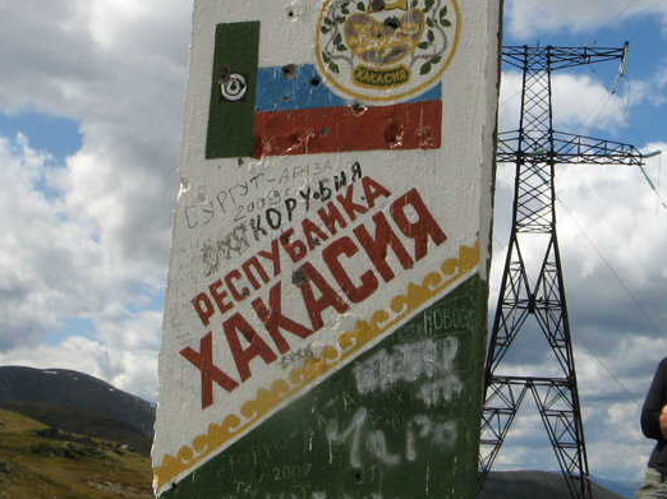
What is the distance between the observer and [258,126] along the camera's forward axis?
270 inches

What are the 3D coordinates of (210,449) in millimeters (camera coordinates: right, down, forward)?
(-768, 1238, 6622)

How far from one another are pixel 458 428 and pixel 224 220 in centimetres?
197

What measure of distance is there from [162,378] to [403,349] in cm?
160

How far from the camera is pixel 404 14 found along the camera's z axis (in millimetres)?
6640

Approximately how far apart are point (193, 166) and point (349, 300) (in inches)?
56.2

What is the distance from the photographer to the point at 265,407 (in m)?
6.55

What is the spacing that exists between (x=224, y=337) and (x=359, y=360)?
0.91 metres

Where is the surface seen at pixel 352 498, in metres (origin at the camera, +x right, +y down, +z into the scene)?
(0.10, 1.44, 6.28)

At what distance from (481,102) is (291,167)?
4.15 feet

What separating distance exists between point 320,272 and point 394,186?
0.71m

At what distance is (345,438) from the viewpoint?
6.35m

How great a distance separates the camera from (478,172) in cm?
631

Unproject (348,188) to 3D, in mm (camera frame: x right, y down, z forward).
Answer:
(92, -387, 6576)

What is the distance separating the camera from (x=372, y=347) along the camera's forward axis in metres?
6.40

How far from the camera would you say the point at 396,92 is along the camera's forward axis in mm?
6601

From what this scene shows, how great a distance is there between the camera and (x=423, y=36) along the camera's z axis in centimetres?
660

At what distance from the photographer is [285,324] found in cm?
660
